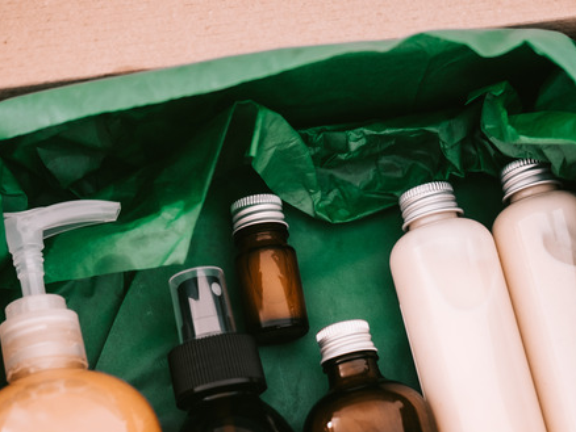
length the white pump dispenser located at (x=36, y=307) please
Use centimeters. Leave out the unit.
5.8
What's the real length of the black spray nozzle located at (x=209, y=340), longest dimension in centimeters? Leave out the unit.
4.4
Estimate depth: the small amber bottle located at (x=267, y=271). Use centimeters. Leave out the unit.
45.0
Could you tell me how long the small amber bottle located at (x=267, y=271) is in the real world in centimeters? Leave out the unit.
5.6
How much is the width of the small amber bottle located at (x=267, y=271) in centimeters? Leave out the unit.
2.3
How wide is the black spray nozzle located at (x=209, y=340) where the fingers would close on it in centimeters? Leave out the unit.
3.1
